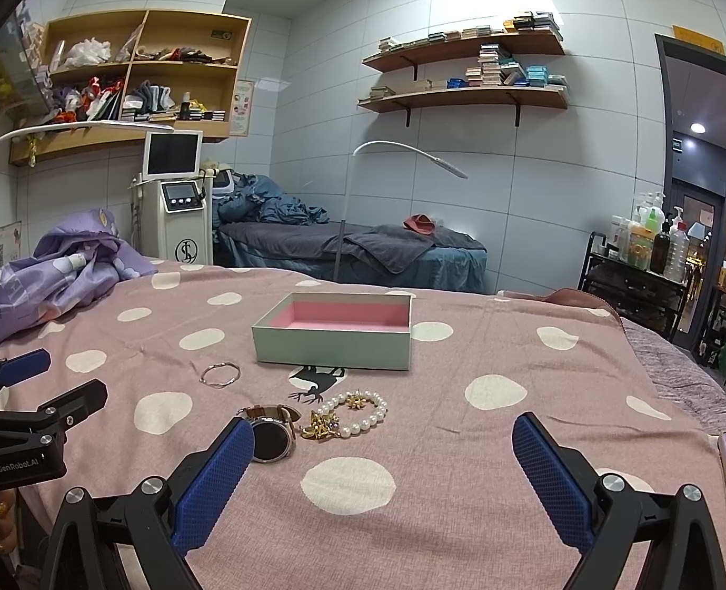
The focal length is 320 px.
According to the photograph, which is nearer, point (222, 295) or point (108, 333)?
point (108, 333)

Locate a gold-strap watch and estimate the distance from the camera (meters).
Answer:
[272, 434], 0.225 meters

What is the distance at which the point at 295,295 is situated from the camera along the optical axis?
51.9 centimetres

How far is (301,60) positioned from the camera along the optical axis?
235.5cm

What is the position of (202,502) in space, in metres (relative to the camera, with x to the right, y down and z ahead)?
(-0.044, 0.053, 0.065)

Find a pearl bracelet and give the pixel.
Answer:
(364, 413)

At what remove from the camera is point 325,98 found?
2.208 m

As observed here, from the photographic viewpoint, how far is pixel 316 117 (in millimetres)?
2312

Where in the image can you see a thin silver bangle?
(220, 374)

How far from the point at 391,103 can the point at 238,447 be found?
1955 millimetres

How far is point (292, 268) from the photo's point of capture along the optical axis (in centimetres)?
141.0

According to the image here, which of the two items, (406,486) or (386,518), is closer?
(386,518)

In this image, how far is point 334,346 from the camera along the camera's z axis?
375 mm

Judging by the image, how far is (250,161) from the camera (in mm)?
2745

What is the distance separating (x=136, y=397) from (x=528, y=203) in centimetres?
154.2

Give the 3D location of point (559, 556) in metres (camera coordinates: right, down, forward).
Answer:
(0.113, 0.150, 0.114)

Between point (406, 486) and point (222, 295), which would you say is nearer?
point (406, 486)

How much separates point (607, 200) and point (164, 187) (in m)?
2.055

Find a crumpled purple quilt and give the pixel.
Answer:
(64, 271)

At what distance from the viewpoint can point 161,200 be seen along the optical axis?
1.313 m

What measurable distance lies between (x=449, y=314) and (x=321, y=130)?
2247 mm
